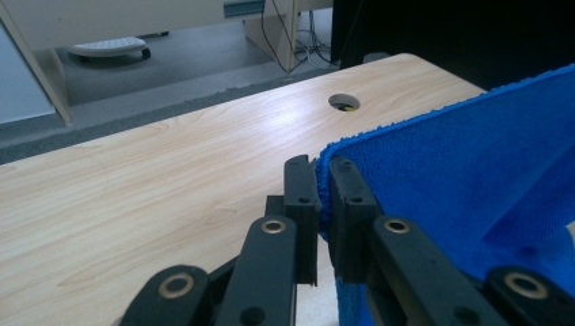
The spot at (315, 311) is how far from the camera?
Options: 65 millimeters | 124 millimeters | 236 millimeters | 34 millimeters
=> 236 millimeters
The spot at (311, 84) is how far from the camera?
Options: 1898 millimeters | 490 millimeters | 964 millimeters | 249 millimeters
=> 490 millimeters
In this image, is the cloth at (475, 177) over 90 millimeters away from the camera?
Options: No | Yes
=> Yes
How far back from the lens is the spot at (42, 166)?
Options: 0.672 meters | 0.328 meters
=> 0.328 meters
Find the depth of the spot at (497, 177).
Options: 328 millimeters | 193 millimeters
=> 193 millimeters
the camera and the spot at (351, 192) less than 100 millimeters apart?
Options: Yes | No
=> Yes
